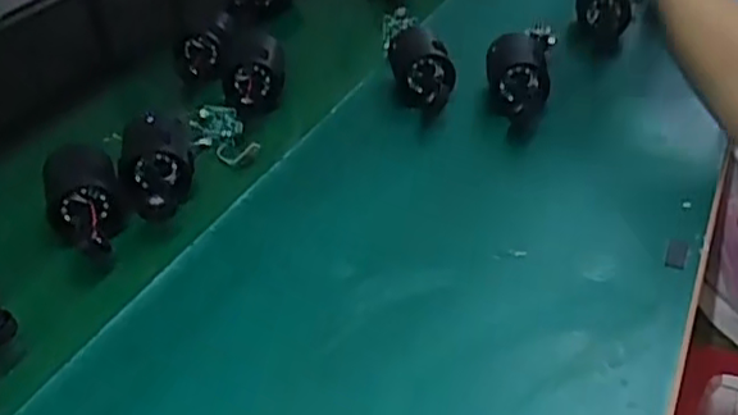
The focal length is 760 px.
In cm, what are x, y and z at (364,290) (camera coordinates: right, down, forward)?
(-0.3, 5.7, 52.7)

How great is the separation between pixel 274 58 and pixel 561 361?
438 mm

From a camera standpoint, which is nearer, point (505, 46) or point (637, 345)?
point (637, 345)

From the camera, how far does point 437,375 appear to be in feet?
1.510

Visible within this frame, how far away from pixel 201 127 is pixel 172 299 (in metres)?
0.240

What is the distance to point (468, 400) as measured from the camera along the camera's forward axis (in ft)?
1.451

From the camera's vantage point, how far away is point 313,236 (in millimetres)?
588

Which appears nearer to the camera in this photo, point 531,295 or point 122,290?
point 531,295

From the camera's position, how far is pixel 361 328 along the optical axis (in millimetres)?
498

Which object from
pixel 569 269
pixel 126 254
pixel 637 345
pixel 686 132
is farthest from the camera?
pixel 686 132

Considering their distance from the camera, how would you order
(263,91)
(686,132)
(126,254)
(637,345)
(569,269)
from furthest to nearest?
(263,91) > (686,132) > (126,254) > (569,269) > (637,345)

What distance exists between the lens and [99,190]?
594 millimetres

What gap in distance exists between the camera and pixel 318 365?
0.474m

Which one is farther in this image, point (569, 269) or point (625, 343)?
point (569, 269)

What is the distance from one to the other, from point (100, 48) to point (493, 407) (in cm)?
93.3

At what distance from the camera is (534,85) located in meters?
0.708

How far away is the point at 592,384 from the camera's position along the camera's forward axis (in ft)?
1.466

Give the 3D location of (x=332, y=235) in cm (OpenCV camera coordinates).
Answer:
(-2.8, 2.1, 58.8)

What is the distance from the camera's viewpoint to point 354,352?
479 mm

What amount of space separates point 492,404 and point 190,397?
180mm

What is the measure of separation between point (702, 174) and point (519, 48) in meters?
0.201

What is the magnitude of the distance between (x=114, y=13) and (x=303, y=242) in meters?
0.730

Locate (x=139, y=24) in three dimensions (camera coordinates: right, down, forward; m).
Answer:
(-0.349, -0.277, 1.153)
